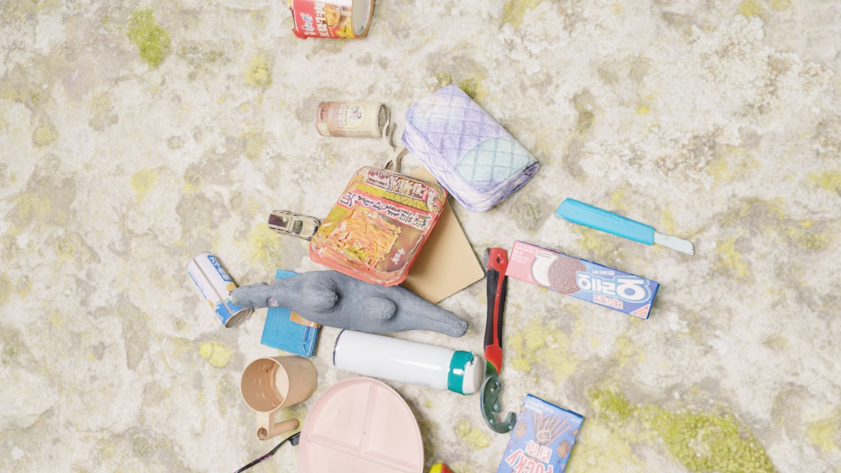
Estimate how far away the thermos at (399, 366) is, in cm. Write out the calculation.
Edges: (334, 347), (484, 375)
Actual size parallel to the image plane ≈ 23.2 cm
Size in the image = √((484 − 334)² + (375 − 347)²) = 153 px
Focal length ≈ 600 px
Depth = focal length × actual size ÷ size in the image = 600 × 23.2 ÷ 153 = 91.0 cm
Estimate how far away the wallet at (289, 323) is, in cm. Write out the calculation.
Edges: (298, 273), (280, 350)
Actual size parallel to the image plane ≈ 13.1 cm
Size in the image = √((298 − 280)² + (350 − 273)²) = 79 px
Depth = focal length × actual size ÷ size in the image = 600 × 13.1 ÷ 79 = 99.5 cm
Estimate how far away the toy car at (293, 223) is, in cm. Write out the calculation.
Edges: (268, 218), (317, 230)
Actual size parallel to the image plane ≈ 8.6 cm
Size in the image = √((317 − 268)² + (230 − 218)²) = 50 px
Depth = focal length × actual size ÷ size in the image = 600 × 8.6 ÷ 50 = 103.2 cm
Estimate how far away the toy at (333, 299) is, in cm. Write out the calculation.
Edges: (242, 286), (460, 336)
Actual size parallel to the image plane ≈ 33.9 cm
Size in the image = √((460 − 242)² + (336 − 286)²) = 224 px
Depth = focal length × actual size ÷ size in the image = 600 × 33.9 ÷ 224 = 90.8 cm
